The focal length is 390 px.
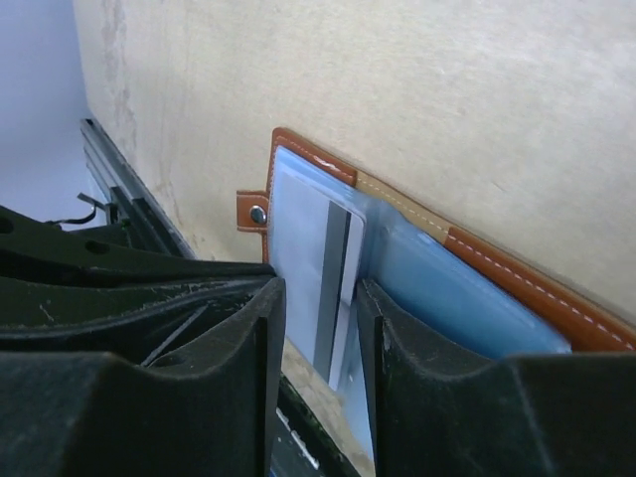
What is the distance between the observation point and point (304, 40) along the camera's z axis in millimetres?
154

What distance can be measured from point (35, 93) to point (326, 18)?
58.6 centimetres

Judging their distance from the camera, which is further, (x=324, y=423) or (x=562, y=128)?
(x=324, y=423)

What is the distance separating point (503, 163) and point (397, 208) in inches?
1.52

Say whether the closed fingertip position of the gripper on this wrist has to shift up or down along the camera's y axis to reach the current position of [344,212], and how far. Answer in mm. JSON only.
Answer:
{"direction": "up", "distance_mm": 27}

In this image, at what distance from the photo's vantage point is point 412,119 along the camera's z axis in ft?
0.397

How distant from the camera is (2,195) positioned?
0.579m

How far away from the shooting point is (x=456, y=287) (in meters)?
0.114

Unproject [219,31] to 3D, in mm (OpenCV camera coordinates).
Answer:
(-56, -113, 206)

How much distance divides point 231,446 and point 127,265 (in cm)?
11.8

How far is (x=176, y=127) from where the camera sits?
0.288m

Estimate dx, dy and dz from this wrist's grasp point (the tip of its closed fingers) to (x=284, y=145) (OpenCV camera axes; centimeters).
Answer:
(-1.7, -5.9, 2.3)

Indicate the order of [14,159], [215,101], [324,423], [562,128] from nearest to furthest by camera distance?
[562,128], [324,423], [215,101], [14,159]

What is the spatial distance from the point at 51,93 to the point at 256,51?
53.1 cm

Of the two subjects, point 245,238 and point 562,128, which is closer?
point 562,128

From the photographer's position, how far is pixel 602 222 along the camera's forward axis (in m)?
0.086

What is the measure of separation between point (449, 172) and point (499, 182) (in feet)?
0.051

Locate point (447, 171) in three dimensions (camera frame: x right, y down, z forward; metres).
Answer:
(0.036, -0.021, 0.115)

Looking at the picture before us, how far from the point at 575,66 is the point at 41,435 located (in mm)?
109

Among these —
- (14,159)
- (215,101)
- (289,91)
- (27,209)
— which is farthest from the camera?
(27,209)

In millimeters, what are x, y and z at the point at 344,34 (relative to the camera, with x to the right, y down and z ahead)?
(7, -74, 136)

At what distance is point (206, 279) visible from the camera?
17.3 cm

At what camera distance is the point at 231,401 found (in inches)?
2.40

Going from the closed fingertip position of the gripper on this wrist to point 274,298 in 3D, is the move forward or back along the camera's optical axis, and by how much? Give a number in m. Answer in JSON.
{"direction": "back", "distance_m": 0.031}

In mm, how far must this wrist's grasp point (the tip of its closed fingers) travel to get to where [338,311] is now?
15

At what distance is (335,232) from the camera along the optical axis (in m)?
0.145

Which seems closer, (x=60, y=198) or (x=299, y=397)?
(x=299, y=397)
